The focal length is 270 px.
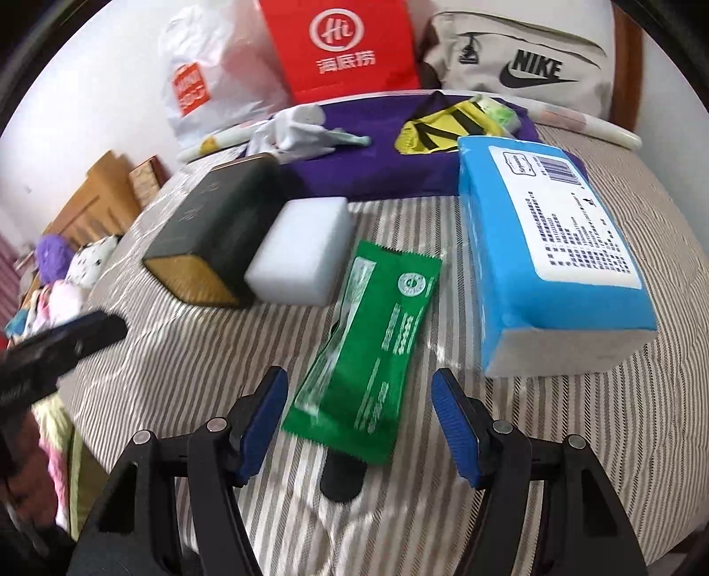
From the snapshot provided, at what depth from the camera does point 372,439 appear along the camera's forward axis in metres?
0.12

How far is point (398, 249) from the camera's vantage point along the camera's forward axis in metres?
0.19

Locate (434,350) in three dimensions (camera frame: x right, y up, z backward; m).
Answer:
(0.040, -0.027, -0.144)

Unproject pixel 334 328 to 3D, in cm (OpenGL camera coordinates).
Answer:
(-1.5, -1.5, -15.6)

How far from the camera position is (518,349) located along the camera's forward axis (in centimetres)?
9.3

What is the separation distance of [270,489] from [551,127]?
1.742ft

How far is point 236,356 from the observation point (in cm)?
16.6

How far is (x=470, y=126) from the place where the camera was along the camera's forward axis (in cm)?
21.4

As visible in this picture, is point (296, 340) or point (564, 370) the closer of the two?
point (564, 370)

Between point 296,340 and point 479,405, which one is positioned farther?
point 296,340

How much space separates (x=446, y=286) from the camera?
16.6 cm

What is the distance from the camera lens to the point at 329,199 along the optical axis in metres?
0.19

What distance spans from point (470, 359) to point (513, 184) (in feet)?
0.32

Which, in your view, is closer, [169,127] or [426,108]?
[426,108]

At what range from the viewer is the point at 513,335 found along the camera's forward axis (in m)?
0.09

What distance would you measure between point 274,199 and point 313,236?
6.6 centimetres

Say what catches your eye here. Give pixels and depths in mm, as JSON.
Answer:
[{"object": "green packet", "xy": [368, 355], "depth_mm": 140}, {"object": "blue tissue pack", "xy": [545, 248], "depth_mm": 94}]

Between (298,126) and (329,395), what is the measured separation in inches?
9.90
